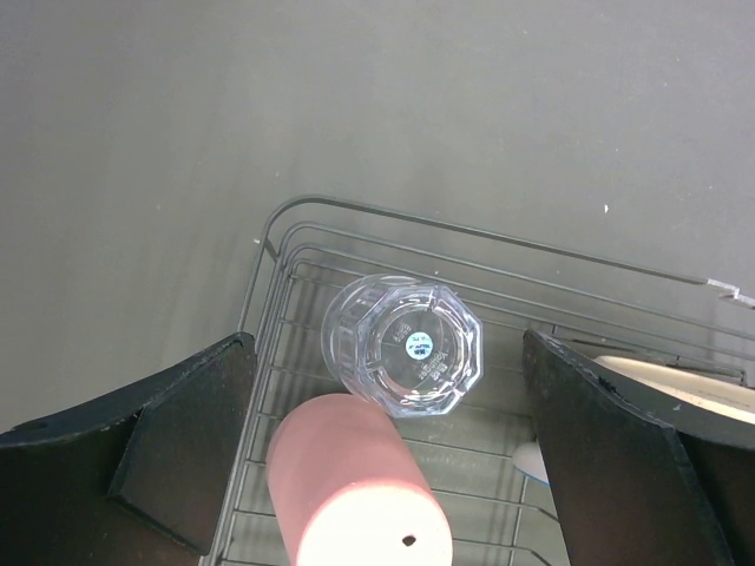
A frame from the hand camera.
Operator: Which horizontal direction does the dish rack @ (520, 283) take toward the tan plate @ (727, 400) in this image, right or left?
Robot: right
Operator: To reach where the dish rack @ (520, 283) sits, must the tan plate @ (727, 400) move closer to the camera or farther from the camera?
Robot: farther
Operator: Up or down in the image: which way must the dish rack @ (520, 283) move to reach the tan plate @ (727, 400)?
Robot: down
